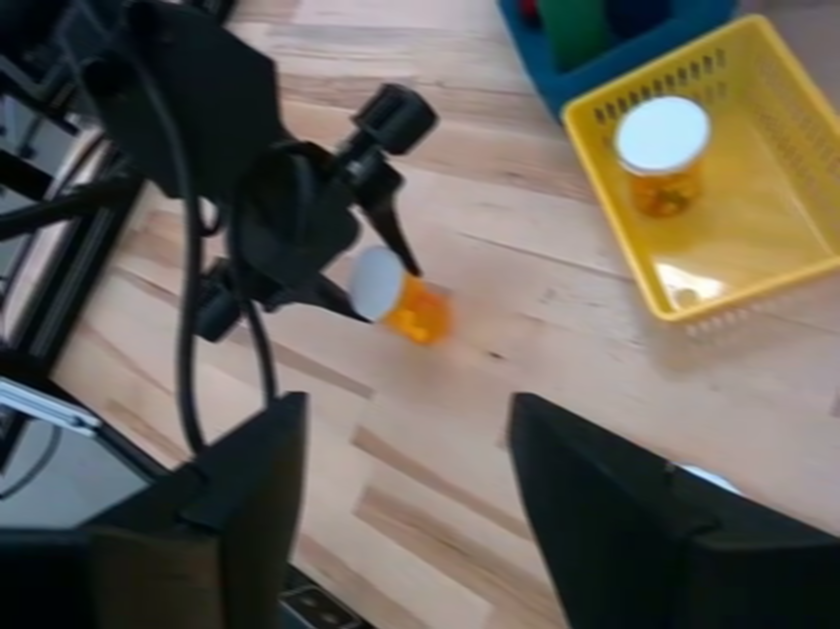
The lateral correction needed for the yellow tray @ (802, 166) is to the right.
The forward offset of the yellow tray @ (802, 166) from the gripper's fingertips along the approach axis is 232 millimetres.
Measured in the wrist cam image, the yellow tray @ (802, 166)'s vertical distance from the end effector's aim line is 24 millimetres up.
